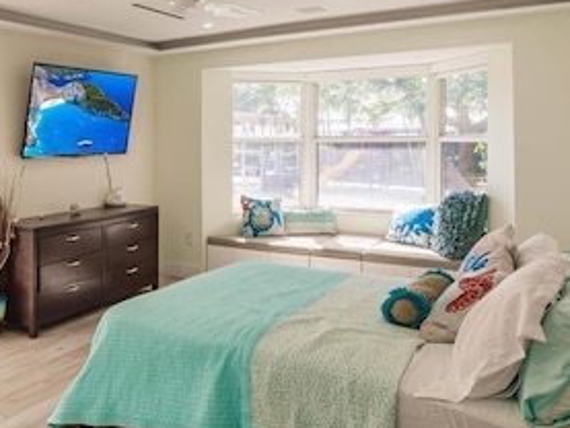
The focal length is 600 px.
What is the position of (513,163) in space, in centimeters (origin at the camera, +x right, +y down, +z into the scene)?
(159, -40, 476)

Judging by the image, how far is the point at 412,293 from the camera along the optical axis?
2973 millimetres

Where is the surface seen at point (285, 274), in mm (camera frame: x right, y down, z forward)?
(-30, 360, 3837)

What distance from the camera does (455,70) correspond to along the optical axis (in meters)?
5.60

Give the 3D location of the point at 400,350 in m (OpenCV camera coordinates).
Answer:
(0.42, 0.52, 2.58)

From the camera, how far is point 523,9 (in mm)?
4419

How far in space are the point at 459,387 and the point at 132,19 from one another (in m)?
3.57

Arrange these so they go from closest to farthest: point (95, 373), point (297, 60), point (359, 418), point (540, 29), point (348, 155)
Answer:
point (359, 418) → point (95, 373) → point (540, 29) → point (297, 60) → point (348, 155)

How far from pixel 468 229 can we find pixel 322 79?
2.15 metres

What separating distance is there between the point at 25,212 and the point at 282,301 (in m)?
2.53

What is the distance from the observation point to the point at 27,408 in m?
3.18

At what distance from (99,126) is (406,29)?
2685 mm

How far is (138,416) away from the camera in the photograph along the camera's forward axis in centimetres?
270

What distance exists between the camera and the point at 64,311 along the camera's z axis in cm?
453

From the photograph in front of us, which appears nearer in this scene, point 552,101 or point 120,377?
point 120,377

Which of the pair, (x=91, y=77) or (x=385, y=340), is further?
(x=91, y=77)

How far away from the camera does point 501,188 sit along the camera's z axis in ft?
16.5

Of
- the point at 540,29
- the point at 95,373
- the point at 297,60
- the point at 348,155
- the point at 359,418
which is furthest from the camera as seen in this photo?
the point at 348,155

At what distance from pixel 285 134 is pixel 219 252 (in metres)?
1.46

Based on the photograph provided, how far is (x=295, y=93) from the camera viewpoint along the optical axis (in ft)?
20.9

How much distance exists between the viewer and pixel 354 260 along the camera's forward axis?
5.38 metres

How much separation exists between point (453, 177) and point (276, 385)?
3.80m

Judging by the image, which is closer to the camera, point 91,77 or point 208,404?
point 208,404
